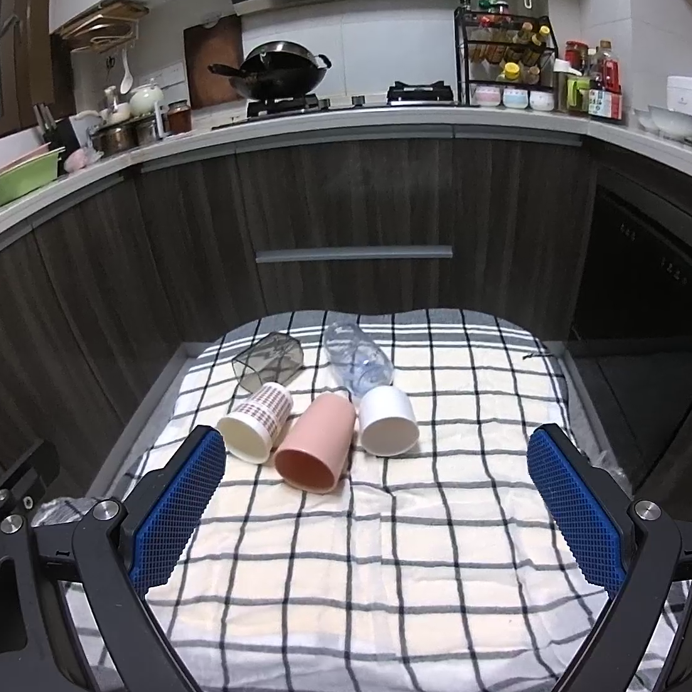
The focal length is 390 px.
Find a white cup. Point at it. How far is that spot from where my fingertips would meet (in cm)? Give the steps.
Where the fingertips would meet: pixel (378, 427), depth ~ 12.9 cm
White cup: pixel (388, 421), depth ~ 42.3 cm
Forward = object depth - fingertip depth = 42.3 - 12.9 = 29.4 cm
Right of the fingertips ~ 1.3 cm
Down from the fingertips ~ 7.6 cm
Straight-line distance = sqrt(forward**2 + right**2 + down**2) = sqrt(29.4**2 + 1.3**2 + 7.6**2) = 30.4 cm
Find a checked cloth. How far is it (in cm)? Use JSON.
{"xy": [371, 567], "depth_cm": 32.8}
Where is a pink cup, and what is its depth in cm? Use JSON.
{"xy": [315, 448], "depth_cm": 38.5}
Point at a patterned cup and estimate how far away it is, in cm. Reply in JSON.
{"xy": [258, 423], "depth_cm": 42.7}
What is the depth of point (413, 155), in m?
0.954
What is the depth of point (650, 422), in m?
0.672
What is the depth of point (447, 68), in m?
1.265
